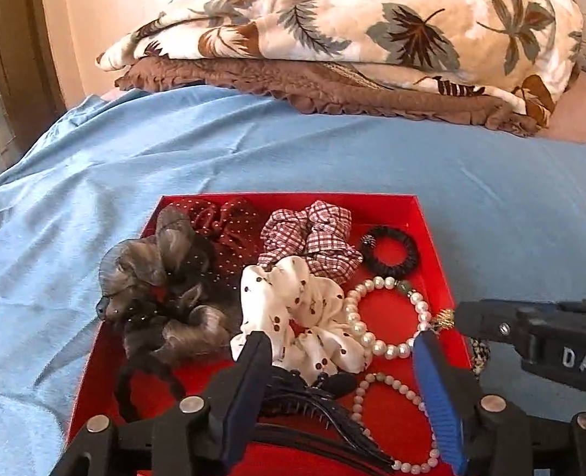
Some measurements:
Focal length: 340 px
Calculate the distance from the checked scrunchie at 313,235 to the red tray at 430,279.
About 95 millimeters.
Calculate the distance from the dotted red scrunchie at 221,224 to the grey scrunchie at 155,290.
About 88 millimeters.
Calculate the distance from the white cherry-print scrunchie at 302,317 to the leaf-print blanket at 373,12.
About 452 millimeters.
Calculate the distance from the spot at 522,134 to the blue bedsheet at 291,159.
About 415 millimeters.
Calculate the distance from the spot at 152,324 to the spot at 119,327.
About 23 millimeters.
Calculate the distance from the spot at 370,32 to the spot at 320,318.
About 419 millimeters.
